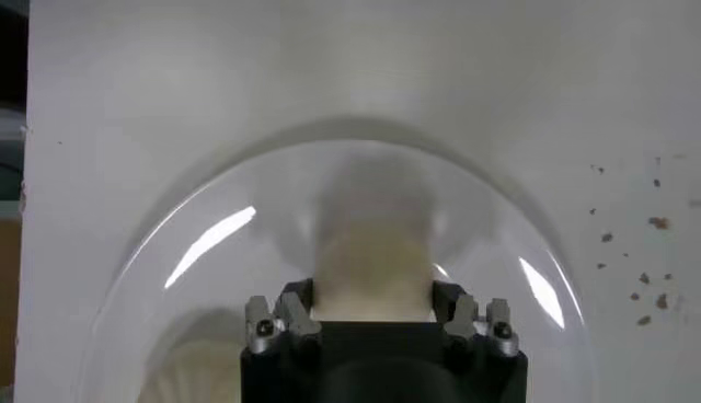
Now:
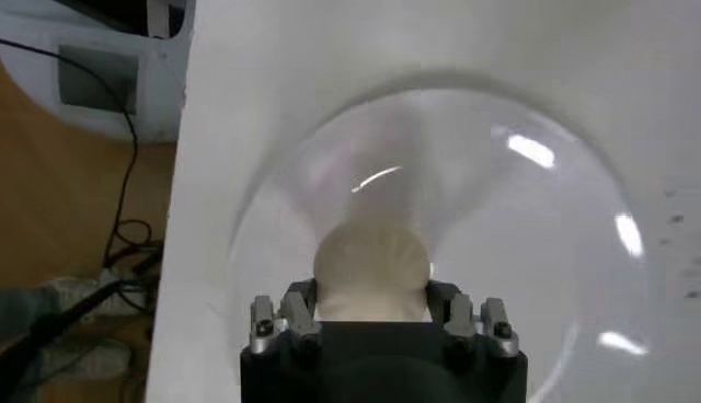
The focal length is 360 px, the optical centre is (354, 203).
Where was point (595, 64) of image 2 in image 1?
[479, 85]
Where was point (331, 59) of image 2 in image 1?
[188, 128]
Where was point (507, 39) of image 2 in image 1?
[379, 75]
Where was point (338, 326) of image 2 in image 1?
on the gripper
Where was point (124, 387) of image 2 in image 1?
out of view
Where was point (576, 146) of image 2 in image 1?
[470, 179]
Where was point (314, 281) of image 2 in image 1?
on the gripper
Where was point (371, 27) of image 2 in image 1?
[228, 87]
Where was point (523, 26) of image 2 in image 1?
[393, 59]
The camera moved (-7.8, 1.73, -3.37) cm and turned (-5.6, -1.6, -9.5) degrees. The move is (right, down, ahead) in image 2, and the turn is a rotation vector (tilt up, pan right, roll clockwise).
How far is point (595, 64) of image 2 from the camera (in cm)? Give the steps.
Same point in image 1: (479, 85)
Lens distortion: small
Without the rotation = (479, 85) rotated by (5.6, 1.6, 9.5) degrees = (517, 68)
Parallax in x = 517 - 595 = -78 px
Pixels from centre = 517 - 354 = 163 px
Depth = (focal length * move right - pixels from centre * move ahead) / parallax = (360 * (-7.8) - 163 * (-3.37)) / (-78) = (-2808 - (-549.31)) / (-78) = -2258.69 / (-78) = 29.0 cm
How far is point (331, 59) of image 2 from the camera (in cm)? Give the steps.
Same point in image 1: (188, 128)
Lens distortion: small
Without the rotation = (188, 128) rotated by (5.6, 1.6, 9.5) degrees = (213, 65)
Parallax in x = 213 - 331 = -118 px
Pixels from centre = 213 - 354 = -141 px
Depth = (focal length * move right - pixels from centre * move ahead) / parallax = (360 * (-7.8) - (-141) * (-3.37)) / (-118) = (-2808 - 475.17) / (-118) = -3283.17 / (-118) = 27.8 cm
